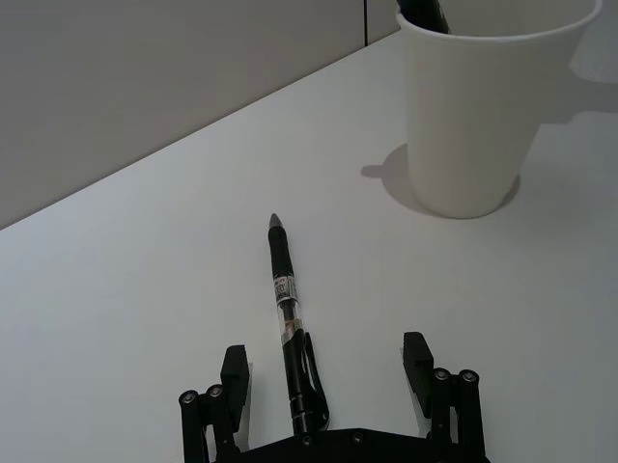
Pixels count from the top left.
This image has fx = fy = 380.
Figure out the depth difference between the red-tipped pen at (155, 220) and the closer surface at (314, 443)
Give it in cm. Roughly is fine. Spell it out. not found
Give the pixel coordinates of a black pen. (288, 319)
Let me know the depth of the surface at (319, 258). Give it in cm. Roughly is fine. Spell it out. twenty-four centimetres
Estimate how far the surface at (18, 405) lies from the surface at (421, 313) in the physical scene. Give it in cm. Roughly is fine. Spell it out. twenty-two centimetres
